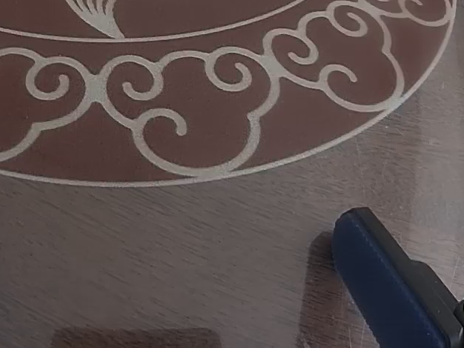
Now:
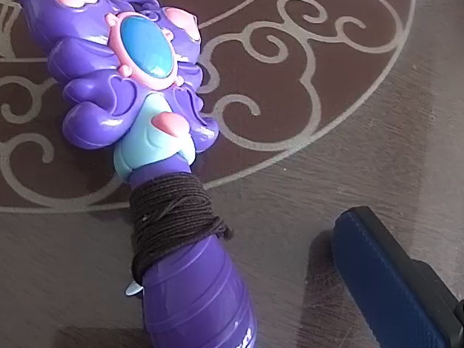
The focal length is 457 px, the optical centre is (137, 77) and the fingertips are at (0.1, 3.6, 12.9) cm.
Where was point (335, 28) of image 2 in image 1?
[399, 5]
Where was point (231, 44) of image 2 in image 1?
[320, 20]
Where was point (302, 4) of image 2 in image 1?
out of view
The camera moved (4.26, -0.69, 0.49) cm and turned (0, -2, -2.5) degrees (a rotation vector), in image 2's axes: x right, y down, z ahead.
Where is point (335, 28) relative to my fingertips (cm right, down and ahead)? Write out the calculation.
Match in image 1: (399, 5)
Lens distortion: too large to triangulate
Estimated depth ~ 15.8 cm
Right of the camera ~ 7.4 cm
Down from the camera ~ -1.8 cm
From the fingertips = (right, down, depth) - fingertips = (7.4, -1.8, 15.8) - (0.1, 3.6, 12.9) = (7.3, -5.4, 2.9) cm
Between the fingers? no
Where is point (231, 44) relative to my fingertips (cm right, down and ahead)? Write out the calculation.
Match in image 1: (320, 20)
Lens distortion: too large to triangulate
Estimated depth ~ 15.3 cm
Right of the camera = (x - centre x) * depth / focal length = (231 - 137) * 15.3 / 457 = 3.1 cm
Down from the camera = (y - centre y) * depth / focal length = (44 - 77) * 15.3 / 457 = -1.1 cm
From the fingertips = (right, down, depth) - fingertips = (3.1, -1.1, 15.3) - (0.1, 3.6, 12.9) = (3.0, -4.7, 2.4) cm
Between the fingers? no
